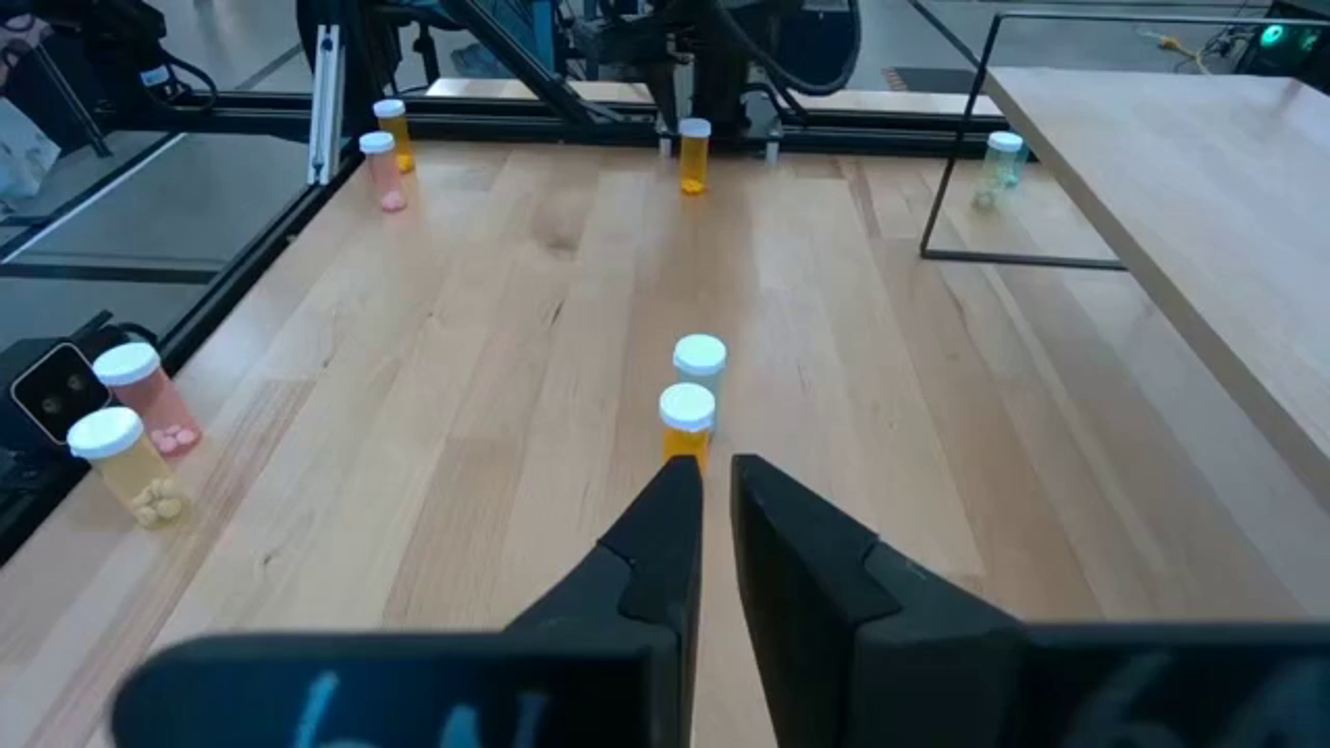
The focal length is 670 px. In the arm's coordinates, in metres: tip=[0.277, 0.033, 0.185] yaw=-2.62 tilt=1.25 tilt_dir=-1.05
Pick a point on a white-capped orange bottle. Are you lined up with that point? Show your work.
White-capped orange bottle: at (688, 418)
Going straight down, the gripper lands: below the image
Error right in the image ≈ 0.000 m
Error up in the image ≈ 0.157 m
Image right, in the arm's axes = (cos(yaw), sin(yaw)) = (cos(-2.62), sin(-2.62)) = (-0.867, -0.498)
Image up, in the arm's axes = (-sin(yaw), cos(yaw)) = (0.498, -0.867)
Move = error right * image right + error up * image up = 0.000 * (-0.867, -0.498) + 0.157 * (0.498, -0.867) = (0.078, -0.136) m
Goal = tip + move = (0.277, 0.033) + (0.078, -0.136) = (0.355, -0.103) m
Length of the move = sqrt(0.078^2 + (-0.136)^2) = 0.157 m
Lined up (within 0.02 m)? 0.157 >= 0.02, so no
